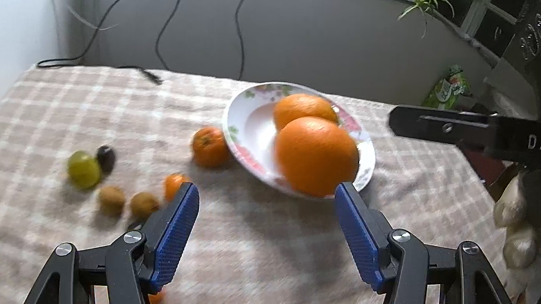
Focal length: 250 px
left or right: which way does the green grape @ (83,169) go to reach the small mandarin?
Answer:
right
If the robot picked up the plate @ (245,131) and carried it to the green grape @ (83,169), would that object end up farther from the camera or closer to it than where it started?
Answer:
closer
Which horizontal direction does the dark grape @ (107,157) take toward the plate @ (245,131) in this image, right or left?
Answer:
right
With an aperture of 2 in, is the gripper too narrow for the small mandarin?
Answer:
no
